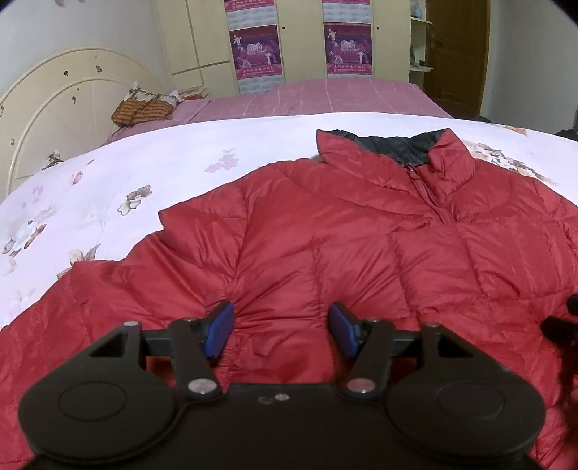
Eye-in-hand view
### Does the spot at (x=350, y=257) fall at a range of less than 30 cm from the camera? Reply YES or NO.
YES

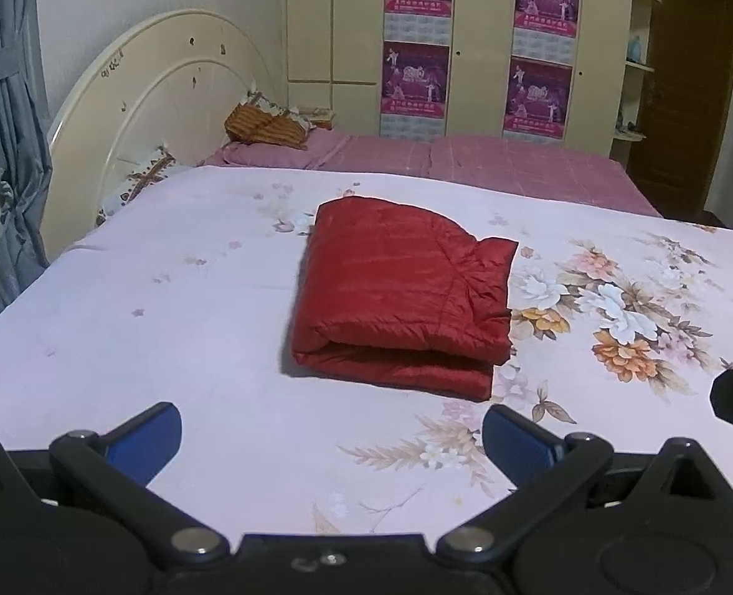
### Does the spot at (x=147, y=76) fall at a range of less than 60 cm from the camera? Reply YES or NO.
NO

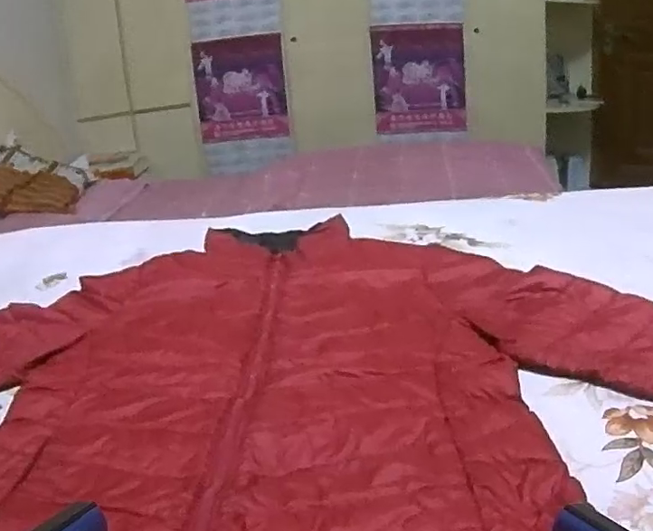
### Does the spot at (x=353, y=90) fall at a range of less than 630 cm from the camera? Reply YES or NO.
YES

